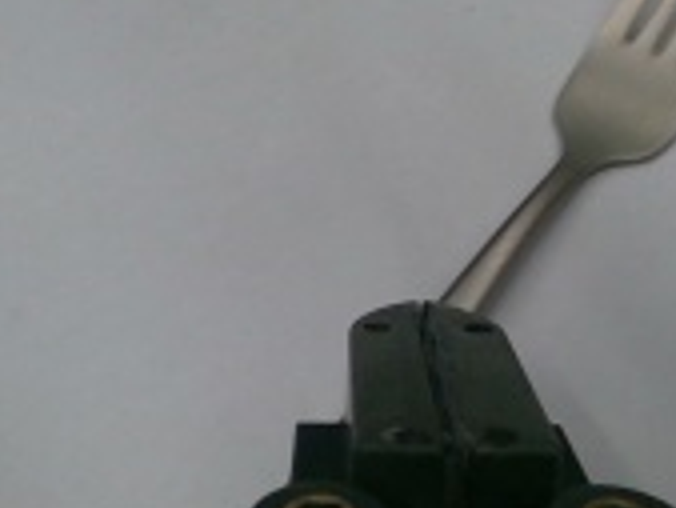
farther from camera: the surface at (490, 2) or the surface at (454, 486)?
The surface at (490, 2).
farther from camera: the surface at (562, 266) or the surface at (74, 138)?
The surface at (74, 138).
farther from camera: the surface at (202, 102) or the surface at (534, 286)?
The surface at (202, 102).
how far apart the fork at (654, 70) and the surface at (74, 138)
About 11.4 cm.
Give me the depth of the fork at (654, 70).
About 16.4 cm.
